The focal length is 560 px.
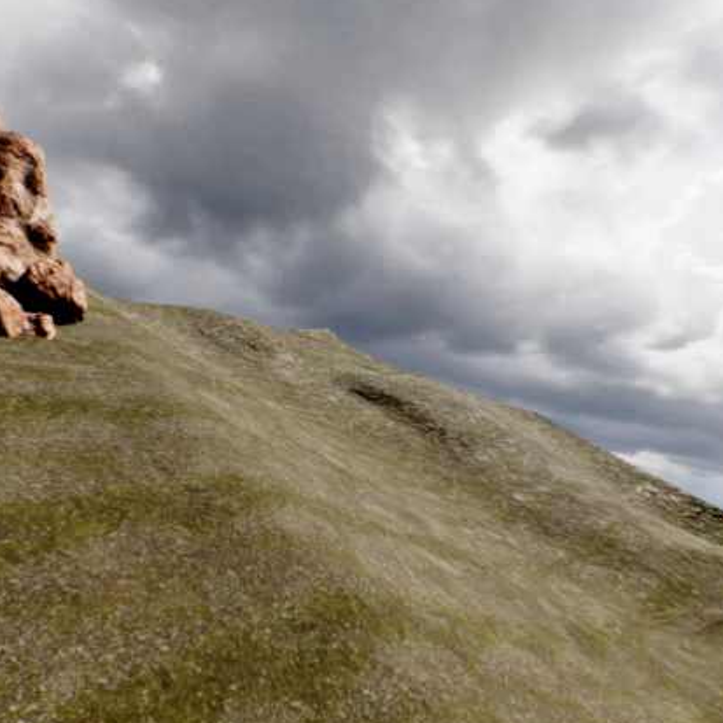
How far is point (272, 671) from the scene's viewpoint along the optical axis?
248 inches

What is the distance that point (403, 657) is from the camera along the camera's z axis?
720 cm

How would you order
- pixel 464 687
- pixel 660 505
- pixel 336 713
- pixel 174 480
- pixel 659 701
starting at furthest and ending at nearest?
pixel 660 505
pixel 659 701
pixel 174 480
pixel 464 687
pixel 336 713

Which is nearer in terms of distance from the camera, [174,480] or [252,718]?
[252,718]

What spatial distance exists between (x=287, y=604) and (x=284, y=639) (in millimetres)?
572

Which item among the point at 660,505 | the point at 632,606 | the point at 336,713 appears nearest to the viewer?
the point at 336,713

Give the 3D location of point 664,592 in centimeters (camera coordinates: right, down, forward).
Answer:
(1049, 806, 1922)

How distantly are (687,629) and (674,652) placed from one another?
267 cm

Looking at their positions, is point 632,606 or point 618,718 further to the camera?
point 632,606

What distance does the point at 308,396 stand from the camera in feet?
105

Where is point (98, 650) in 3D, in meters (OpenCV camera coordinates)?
(-2.84, 3.14, 5.90)

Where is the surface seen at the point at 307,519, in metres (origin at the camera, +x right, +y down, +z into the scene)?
(-0.97, 2.84, 9.89)

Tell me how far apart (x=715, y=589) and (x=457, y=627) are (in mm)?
15449

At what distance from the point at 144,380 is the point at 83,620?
22.8ft

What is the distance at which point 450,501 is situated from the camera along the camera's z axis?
22863 mm

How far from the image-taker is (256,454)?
1162 cm

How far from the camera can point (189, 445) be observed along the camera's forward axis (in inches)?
408

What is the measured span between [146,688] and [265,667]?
1.31 meters

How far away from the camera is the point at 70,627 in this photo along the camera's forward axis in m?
6.05

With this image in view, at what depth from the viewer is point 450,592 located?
36.0 feet

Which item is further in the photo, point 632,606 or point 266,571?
point 632,606

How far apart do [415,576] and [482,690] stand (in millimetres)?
2903

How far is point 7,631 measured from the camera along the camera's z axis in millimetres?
5766
